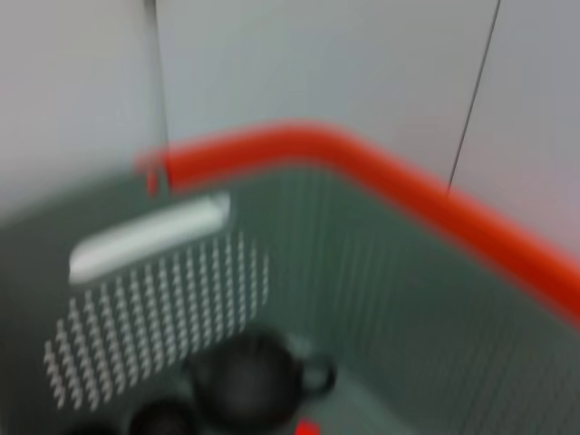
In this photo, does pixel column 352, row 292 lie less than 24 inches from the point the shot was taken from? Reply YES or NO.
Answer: YES.
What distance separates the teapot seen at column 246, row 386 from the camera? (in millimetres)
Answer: About 416 millimetres.
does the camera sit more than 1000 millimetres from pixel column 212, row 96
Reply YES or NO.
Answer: NO.
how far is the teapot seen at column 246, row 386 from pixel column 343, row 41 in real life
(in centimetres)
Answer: About 27.8 centimetres.
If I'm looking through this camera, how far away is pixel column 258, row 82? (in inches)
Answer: About 21.3 inches.
